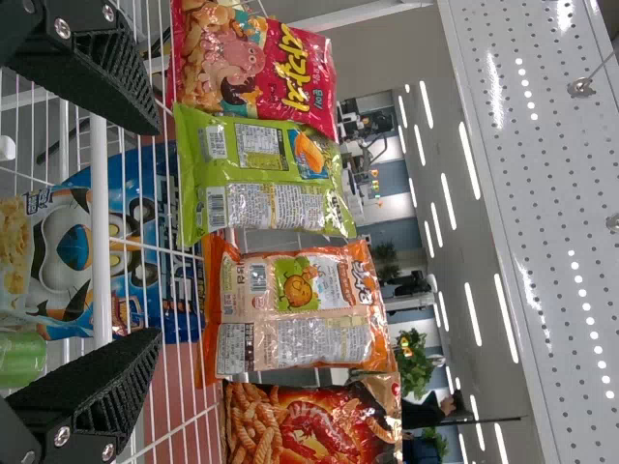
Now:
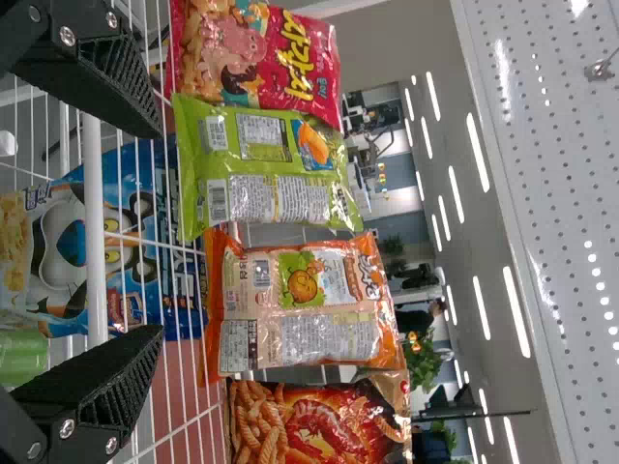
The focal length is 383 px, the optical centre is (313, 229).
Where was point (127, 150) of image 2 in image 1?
[126, 156]
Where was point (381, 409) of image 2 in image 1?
[373, 410]
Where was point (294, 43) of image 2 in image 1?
[291, 55]
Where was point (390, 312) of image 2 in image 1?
[382, 317]
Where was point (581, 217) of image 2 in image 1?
[565, 226]
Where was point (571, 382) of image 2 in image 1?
[554, 384]
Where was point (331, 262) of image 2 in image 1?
[325, 268]
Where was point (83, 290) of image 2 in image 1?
[83, 294]
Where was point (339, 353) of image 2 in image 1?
[333, 356]
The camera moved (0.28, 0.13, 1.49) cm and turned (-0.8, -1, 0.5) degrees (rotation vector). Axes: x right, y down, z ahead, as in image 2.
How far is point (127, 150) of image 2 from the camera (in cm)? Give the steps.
Same point in image 1: (126, 156)
Lens distortion: small
Corrected for the turn = (126, 156) rotated by (0.8, 1, -0.5) degrees = (133, 153)
Disparity in x = 133 - 127 = 6 px, too small to triangulate
Depth by eye ≈ 48.2 cm
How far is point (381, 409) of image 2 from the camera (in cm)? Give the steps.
Same point in image 1: (373, 410)
Lens distortion: small
Corrected for the turn = (373, 410) rotated by (0.8, 1, -0.5) degrees = (381, 403)
Disparity in y = 403 - 409 = -6 px, too small to triangulate
Depth by eye ≈ 41.0 cm
